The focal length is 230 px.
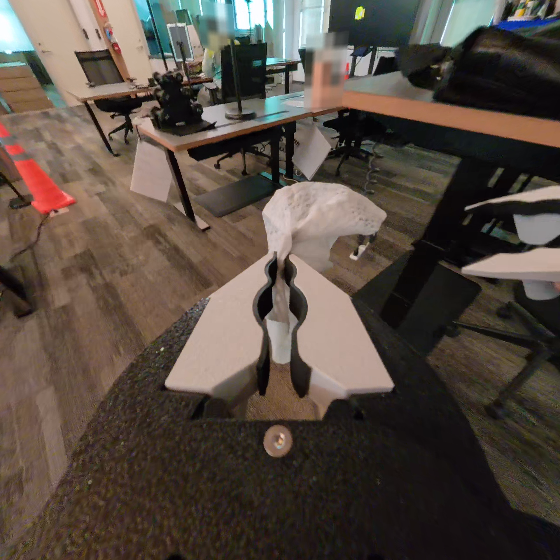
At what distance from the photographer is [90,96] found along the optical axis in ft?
8.884

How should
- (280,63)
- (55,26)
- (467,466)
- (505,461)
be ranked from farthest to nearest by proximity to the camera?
(55,26), (280,63), (505,461), (467,466)

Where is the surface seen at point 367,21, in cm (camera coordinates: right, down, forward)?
(146.4, -431.1, 391.3)

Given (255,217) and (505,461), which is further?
(255,217)

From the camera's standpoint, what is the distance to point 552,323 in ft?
2.514

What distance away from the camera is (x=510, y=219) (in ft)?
4.203

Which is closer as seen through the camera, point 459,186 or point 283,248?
point 283,248

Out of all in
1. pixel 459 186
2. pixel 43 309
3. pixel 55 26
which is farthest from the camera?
pixel 55 26

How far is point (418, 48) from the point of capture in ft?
1.348

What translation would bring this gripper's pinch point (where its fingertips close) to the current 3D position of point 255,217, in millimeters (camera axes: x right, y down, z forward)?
(-221, -550, 1977)

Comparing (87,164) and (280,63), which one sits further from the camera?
(280,63)

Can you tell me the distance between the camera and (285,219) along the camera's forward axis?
5.58 inches

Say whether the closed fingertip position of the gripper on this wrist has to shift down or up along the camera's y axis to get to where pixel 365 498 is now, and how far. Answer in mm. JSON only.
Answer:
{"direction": "down", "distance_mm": 54}

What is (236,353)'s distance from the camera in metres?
0.074

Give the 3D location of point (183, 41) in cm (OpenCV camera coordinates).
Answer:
(-110.6, -274.2, 270.5)

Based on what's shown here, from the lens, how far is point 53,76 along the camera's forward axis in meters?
4.955

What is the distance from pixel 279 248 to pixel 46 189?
3.126 metres

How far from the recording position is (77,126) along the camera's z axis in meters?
4.258

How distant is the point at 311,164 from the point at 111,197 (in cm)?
208.2

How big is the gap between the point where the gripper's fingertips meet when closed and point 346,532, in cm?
12.7

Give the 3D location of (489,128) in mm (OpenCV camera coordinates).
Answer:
(361, -260, 404)

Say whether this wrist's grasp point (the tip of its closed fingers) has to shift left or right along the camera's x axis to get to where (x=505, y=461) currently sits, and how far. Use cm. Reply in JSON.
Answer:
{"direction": "right", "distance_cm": 88.0}

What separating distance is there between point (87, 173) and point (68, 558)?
12.736ft

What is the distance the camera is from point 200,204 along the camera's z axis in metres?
2.278

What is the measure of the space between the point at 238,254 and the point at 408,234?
4.548 ft

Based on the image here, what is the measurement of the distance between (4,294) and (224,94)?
2.359 metres

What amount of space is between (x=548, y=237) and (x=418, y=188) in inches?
104.87
